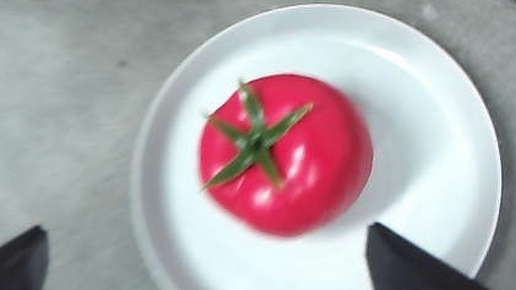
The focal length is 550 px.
the tomato left-right relation to gripper	right
the plate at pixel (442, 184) lateral position vs fingertips	0.116 m right
depth at the tomato	0.243 m
distance from camera to the plate	0.274 m
